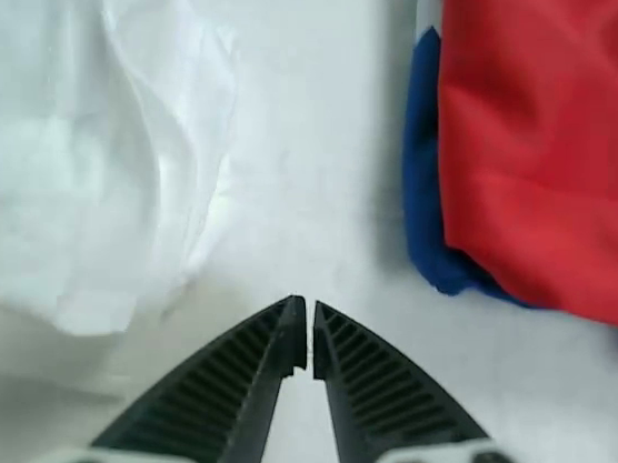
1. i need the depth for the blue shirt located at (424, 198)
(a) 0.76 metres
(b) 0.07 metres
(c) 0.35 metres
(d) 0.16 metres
d
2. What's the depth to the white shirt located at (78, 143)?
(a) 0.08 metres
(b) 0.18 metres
b
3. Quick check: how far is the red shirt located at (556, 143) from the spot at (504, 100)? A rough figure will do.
0.02 metres
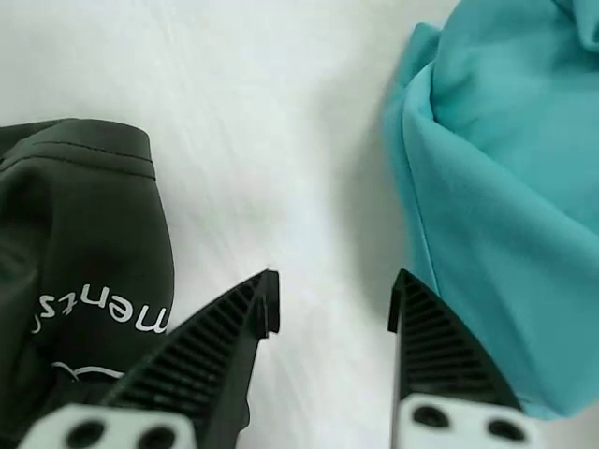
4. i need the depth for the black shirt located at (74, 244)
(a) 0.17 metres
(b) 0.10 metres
a
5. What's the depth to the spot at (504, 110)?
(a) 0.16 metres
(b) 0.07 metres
a
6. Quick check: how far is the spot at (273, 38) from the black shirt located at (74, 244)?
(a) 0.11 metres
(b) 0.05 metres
a
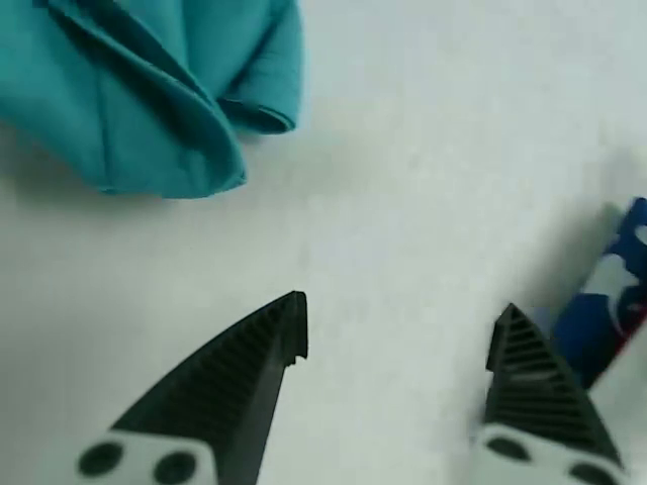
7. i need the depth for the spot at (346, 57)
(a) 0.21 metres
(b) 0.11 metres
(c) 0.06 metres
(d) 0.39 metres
a
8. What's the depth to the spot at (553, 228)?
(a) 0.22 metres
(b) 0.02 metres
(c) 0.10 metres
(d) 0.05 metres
a
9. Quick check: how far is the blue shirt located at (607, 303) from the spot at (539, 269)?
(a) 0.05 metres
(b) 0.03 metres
b
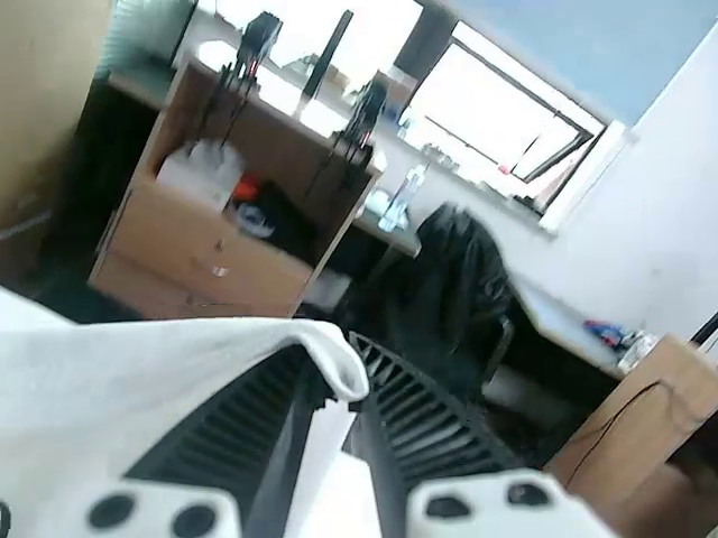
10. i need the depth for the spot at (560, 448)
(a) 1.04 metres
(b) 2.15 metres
b
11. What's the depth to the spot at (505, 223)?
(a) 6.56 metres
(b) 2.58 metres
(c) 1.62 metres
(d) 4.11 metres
b
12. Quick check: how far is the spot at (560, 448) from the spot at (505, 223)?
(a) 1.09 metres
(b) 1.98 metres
a
